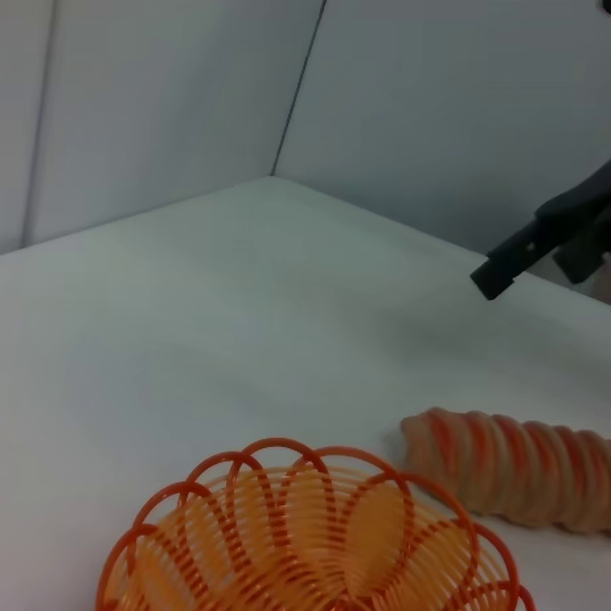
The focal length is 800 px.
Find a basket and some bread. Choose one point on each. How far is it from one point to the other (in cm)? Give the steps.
Basket: at (320, 546), depth ≈ 32.5 cm
Bread: at (532, 470), depth ≈ 38.5 cm
Offset in the image plane ≈ 10.9 cm
Depth offset = 38.5 - 32.5 = 6.0 cm
Total distance = √(offset in the image plane² + depth offset²) = √(10.9² + 6.0²) = 12.4 cm
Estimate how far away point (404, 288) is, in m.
0.663
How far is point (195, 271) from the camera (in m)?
0.588
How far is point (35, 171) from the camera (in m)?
0.533
